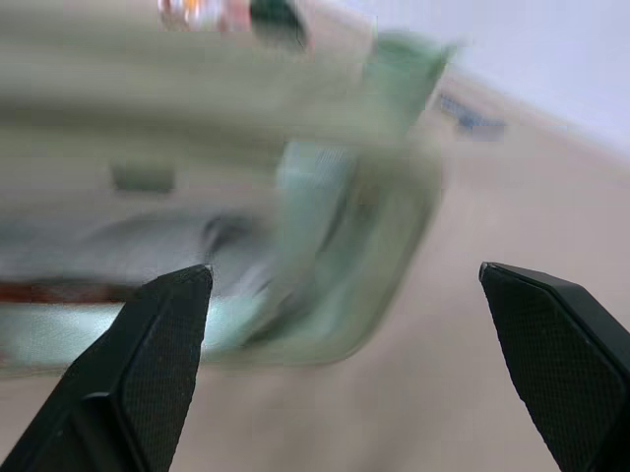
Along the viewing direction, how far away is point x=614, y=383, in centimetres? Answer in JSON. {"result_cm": 5.9}
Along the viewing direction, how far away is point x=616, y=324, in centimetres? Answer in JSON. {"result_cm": 6.6}
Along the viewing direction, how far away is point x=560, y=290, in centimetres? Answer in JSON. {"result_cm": 7.4}
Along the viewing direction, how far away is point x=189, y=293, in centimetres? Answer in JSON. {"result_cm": 8.4}
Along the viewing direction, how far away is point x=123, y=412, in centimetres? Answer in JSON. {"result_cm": 5.7}
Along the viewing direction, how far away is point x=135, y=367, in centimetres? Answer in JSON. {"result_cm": 6.0}
